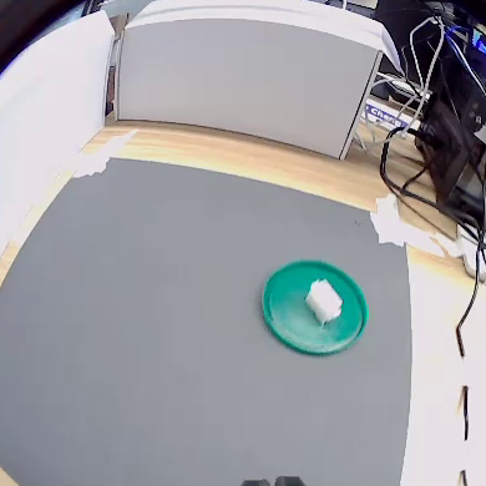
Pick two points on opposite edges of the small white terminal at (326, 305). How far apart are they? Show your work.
Actual span ≈ 3.3 cm
Edges: (311, 283), (335, 318)
Apparent span = √((335 − 311)² + (318 − 283)²) = 42 px
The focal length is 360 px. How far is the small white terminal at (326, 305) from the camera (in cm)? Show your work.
Distance = focal length × actual span / apparent span = 360 × 3.3 / 42 = 28.3 cm
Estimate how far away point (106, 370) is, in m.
0.225
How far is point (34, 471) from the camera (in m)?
0.156
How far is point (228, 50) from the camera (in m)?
0.304
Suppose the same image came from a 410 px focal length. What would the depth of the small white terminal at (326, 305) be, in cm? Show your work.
Distance = focal length × actual span / apparent span = 410 × 3.3 / 42 = 32.2 cm
